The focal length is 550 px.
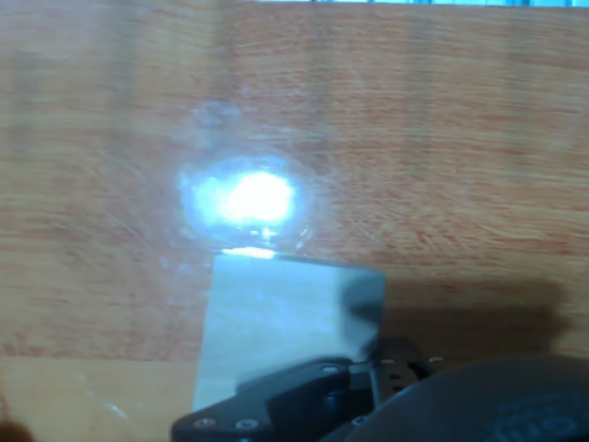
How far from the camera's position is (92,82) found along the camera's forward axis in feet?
0.842

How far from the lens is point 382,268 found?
0.820 feet

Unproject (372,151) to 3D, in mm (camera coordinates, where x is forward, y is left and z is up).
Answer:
(252, -36, 32)

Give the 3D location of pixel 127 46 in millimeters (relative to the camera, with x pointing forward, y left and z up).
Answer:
(257, 77, 80)

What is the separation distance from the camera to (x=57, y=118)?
0.841 feet

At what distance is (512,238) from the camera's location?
24.9 cm

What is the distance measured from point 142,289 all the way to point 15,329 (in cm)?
6.1

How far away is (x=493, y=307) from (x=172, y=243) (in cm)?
14.7

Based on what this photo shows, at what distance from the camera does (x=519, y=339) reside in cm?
24.7

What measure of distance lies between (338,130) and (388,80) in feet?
0.107

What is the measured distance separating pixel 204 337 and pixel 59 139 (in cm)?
11.2

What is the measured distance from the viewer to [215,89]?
0.255 metres

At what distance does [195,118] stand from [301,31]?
0.063 metres

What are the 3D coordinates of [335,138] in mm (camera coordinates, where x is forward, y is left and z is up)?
(253, -19, 38)

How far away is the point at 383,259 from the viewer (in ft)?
0.820

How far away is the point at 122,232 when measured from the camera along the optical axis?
25.3cm

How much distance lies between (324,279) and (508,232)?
0.088 metres

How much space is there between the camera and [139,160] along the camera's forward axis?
25.5 cm
